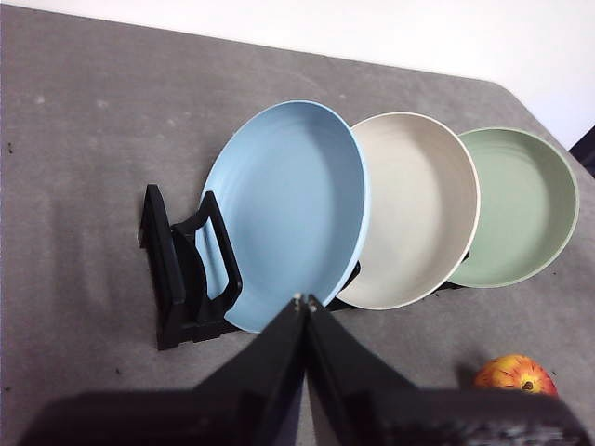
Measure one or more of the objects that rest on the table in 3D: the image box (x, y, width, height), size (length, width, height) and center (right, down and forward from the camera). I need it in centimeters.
- black dish rack: [139, 184, 104, 166], [11.8, 6.6, 7.7], [-9.4, 3.8, 37.1] cm

